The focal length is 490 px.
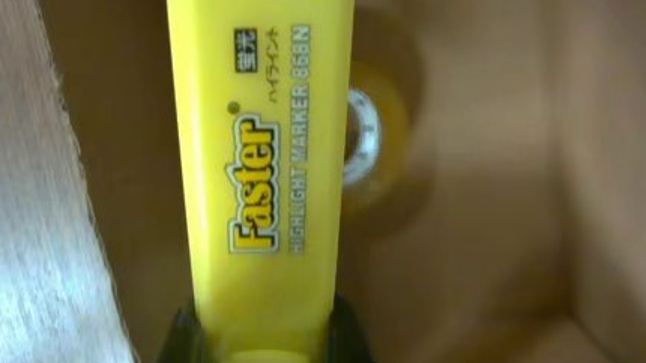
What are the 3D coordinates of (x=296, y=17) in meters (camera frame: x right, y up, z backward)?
(-0.003, 0.019, -0.055)

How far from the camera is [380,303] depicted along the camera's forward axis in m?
0.22

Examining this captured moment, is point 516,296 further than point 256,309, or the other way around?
point 516,296

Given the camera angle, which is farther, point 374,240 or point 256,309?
point 374,240

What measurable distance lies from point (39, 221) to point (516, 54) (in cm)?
21.1

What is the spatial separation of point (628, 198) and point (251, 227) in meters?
0.19

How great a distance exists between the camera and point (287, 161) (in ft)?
0.20

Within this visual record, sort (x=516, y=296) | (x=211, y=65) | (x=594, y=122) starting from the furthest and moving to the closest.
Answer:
(x=516, y=296), (x=594, y=122), (x=211, y=65)

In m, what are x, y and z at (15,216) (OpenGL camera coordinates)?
(-0.139, -0.016, -0.207)

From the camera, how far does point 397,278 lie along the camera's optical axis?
0.21 m

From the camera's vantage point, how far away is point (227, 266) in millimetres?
67

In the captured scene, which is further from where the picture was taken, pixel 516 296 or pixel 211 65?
pixel 516 296

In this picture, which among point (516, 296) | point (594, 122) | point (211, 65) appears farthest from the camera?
point (516, 296)

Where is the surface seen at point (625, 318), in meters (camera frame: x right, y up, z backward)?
(0.123, -0.056, -0.217)

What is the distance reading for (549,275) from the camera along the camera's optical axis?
8.41 inches

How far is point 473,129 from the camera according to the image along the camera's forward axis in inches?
7.70

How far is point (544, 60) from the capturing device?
0.19 m

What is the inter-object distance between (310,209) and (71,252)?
187 millimetres

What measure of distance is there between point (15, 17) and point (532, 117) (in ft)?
0.69

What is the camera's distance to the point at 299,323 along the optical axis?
71mm

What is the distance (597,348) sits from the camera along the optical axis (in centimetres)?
22.5

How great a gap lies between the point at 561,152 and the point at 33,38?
216 mm
